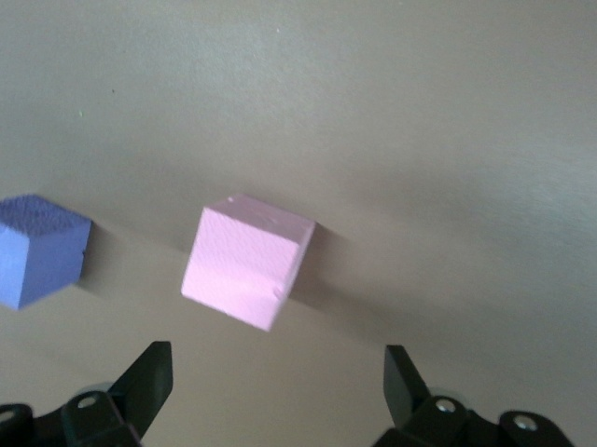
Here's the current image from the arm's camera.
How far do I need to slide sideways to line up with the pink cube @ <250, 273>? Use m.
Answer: Left 0.020 metres.
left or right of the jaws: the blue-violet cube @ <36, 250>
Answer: Left.
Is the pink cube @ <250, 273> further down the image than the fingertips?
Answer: No.
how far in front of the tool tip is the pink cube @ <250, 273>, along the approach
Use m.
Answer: Roughly 0.052 metres.
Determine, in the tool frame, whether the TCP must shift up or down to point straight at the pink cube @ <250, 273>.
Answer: Up.
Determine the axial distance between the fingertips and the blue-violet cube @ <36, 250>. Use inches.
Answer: Roughly 3.6 inches.
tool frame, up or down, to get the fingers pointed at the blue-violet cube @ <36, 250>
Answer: Up.
